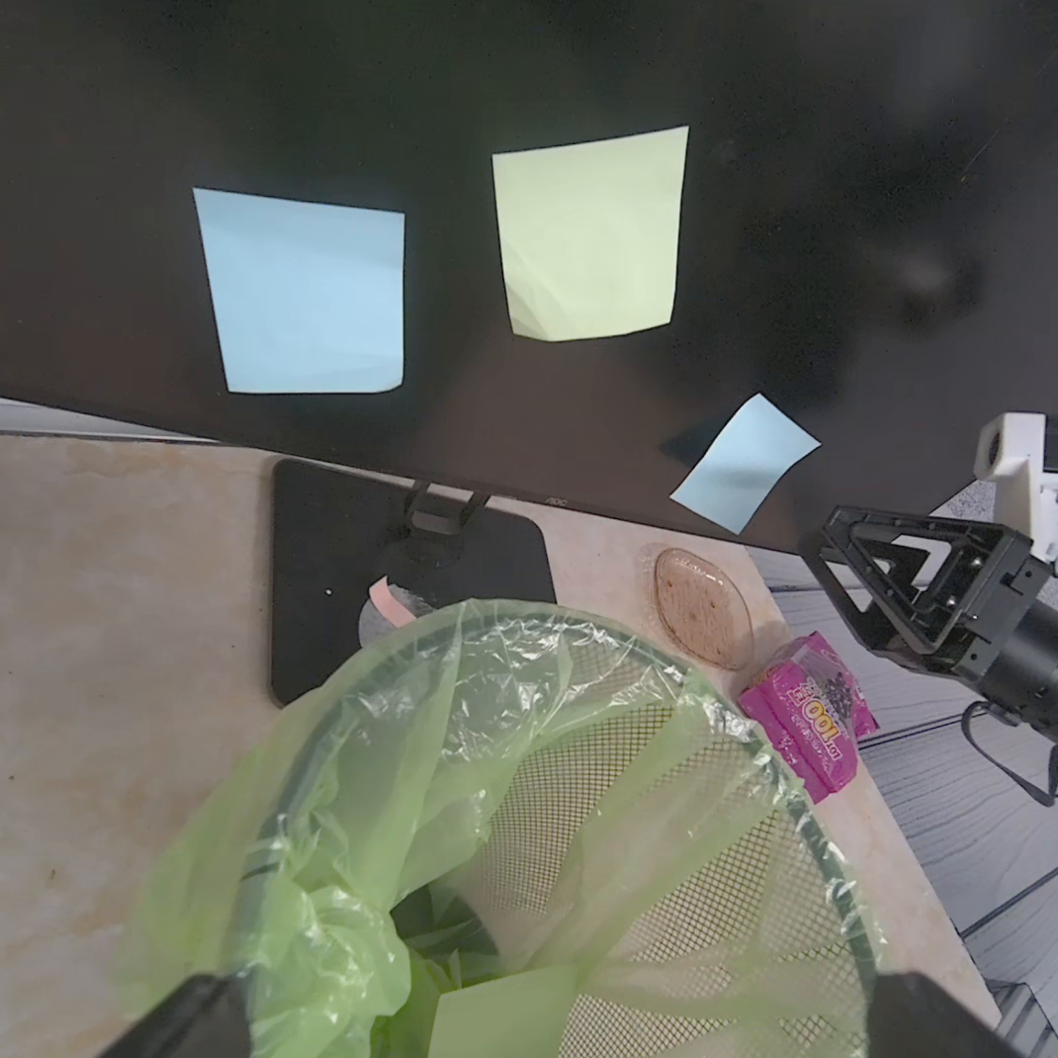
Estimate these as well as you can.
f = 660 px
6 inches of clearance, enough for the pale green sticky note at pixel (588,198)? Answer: yes
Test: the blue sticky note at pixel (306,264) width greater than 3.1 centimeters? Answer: yes
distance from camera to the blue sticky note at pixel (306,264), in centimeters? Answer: 26.5 centimeters
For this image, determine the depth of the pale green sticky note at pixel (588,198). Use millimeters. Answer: 259 millimeters
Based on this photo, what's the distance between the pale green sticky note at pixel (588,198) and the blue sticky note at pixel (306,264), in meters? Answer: 0.115 meters
